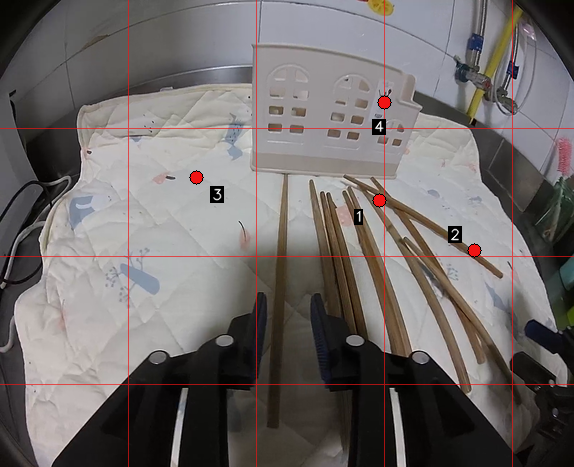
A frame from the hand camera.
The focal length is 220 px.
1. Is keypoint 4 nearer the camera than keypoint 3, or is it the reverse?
keypoint 4
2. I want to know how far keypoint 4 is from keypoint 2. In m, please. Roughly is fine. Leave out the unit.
0.20
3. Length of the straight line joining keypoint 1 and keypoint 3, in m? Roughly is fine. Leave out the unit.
0.21
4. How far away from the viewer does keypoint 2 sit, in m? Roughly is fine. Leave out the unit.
0.19
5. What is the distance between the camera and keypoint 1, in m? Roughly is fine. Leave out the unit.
0.22
